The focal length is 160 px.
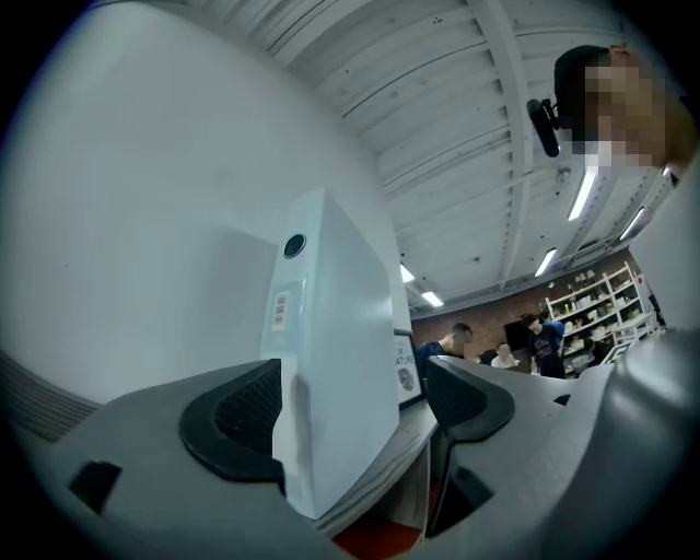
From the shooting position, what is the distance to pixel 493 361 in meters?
1.968

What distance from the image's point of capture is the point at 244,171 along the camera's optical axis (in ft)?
0.747

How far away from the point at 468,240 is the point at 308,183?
8.695ft

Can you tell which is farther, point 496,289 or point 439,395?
point 496,289

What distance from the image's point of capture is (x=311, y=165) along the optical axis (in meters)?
0.402

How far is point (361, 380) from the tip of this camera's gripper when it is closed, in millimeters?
78

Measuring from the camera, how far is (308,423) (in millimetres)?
94

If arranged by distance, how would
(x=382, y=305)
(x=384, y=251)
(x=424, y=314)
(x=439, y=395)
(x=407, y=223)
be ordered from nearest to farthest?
(x=439, y=395) → (x=382, y=305) → (x=384, y=251) → (x=407, y=223) → (x=424, y=314)

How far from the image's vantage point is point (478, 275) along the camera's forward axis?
126.52 inches

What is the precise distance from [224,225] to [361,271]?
0.202 metres

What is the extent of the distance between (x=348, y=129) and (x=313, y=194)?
3.847 ft

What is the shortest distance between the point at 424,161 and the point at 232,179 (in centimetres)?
161.6

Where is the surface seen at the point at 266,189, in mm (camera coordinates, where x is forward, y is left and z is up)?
(260, 159, 165)

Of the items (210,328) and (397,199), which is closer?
(210,328)

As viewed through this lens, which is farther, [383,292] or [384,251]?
[384,251]

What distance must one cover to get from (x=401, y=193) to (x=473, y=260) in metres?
2.154

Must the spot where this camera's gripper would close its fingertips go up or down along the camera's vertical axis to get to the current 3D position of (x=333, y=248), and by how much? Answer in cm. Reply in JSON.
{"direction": "up", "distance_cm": 8.7}

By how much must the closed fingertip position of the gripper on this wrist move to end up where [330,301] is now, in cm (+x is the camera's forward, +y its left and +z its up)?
(3.9, 2.9, 3.4)

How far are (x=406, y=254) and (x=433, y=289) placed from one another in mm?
1796

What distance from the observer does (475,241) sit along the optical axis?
2.227m

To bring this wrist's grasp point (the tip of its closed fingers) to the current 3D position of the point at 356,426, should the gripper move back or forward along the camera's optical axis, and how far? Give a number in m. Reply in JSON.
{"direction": "forward", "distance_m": 0.026}

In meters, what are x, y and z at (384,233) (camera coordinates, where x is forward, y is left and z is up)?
(0.696, -0.133, 0.202)

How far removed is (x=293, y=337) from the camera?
117 millimetres

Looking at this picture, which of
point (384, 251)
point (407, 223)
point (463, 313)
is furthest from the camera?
point (463, 313)

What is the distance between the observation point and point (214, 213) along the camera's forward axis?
17.7 cm

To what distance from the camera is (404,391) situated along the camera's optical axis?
0.357 m

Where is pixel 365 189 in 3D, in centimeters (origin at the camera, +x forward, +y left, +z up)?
(70.3, -5.5, 41.4)
